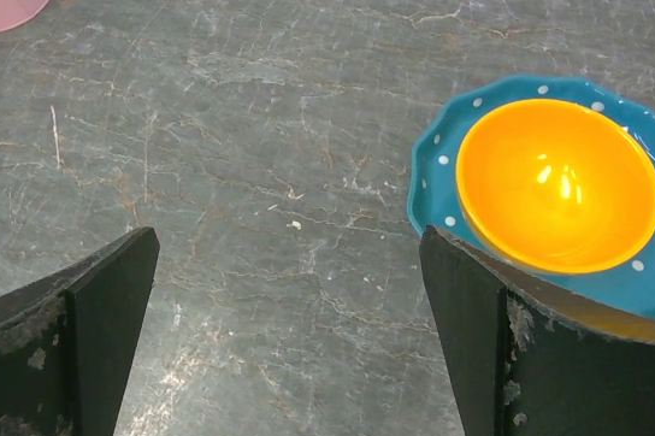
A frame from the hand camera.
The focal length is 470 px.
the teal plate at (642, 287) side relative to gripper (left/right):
right
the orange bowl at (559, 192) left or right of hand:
right
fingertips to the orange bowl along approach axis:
10.2 cm
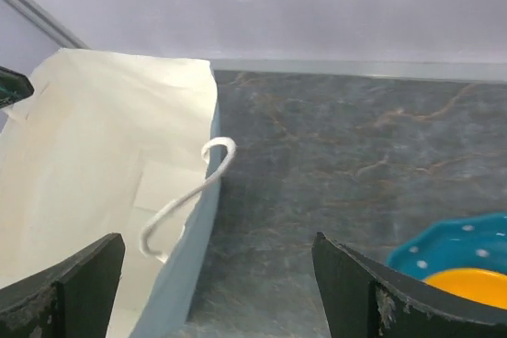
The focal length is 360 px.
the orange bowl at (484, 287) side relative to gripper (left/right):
right
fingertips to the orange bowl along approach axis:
4.2 cm
